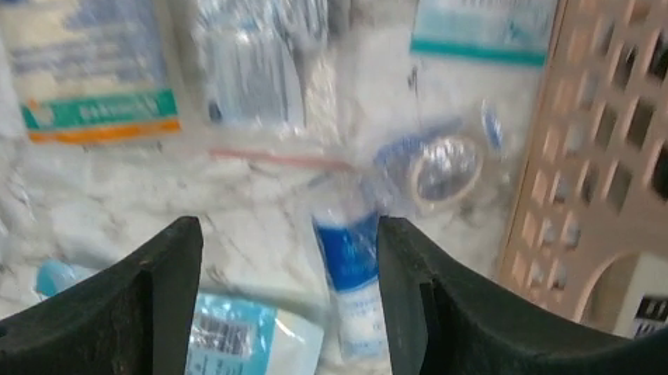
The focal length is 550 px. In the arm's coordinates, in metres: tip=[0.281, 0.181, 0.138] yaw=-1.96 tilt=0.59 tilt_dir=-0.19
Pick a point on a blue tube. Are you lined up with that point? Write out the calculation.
Blue tube: at (348, 266)
Where the gripper would land: (329, 120)
Error right in the image: about 0.012 m
Error up in the image: about -0.062 m
Image right, in the arm's axes = (cos(yaw), sin(yaw)) = (cos(-1.96), sin(-1.96)) = (-0.379, -0.925)
Image up, in the arm's axes = (-sin(yaw), cos(yaw)) = (0.925, -0.379)
Move = error right * image right + error up * image up = 0.012 * (-0.379, -0.925) + (-0.062) * (0.925, -0.379) = (-0.062, 0.012) m
Target = tip + move = (0.281, 0.181) + (-0.062, 0.012) = (0.219, 0.193) m
Length of the move = sqrt((-0.062)^2 + 0.012^2) = 0.063 m
Lined up (within 0.02 m)? 0.063 >= 0.02, so no
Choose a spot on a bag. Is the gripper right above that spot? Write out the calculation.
Bag: at (445, 166)
Where the gripper would land: (329, 120)
Error right in the image: about 0.055 m
Error up in the image: about -0.018 m
Image right, in the arm's axes = (cos(yaw), sin(yaw)) = (cos(-1.96), sin(-1.96)) = (-0.379, -0.925)
Image up, in the arm's axes = (-sin(yaw), cos(yaw)) = (0.925, -0.379)
Move = error right * image right + error up * image up = 0.055 * (-0.379, -0.925) + (-0.018) * (0.925, -0.379) = (-0.037, -0.044) m
Target = tip + move = (0.281, 0.181) + (-0.037, -0.044) = (0.244, 0.137) m
Length of the move = sqrt((-0.037)^2 + (-0.044)^2) = 0.057 m
Lined up (within 0.02 m)? 0.057 >= 0.02, so no
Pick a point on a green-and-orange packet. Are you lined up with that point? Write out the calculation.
Green-and-orange packet: at (82, 28)
Where the gripper would land: (329, 120)
Error right in the image: about -0.105 m
Error up in the image: about 0.045 m
Image right, in the arm's axes = (cos(yaw), sin(yaw)) = (cos(-1.96), sin(-1.96)) = (-0.379, -0.925)
Image up, in the arm's axes = (-sin(yaw), cos(yaw)) = (0.925, -0.379)
Move = error right * image right + error up * image up = -0.105 * (-0.379, -0.925) + 0.045 * (0.925, -0.379) = (0.081, 0.080) m
Target = tip + move = (0.281, 0.181) + (0.081, 0.080) = (0.362, 0.261) m
Length of the move = sqrt(0.081^2 + 0.080^2) = 0.114 m
Lined up (within 0.02 m)? 0.114 >= 0.02, so no
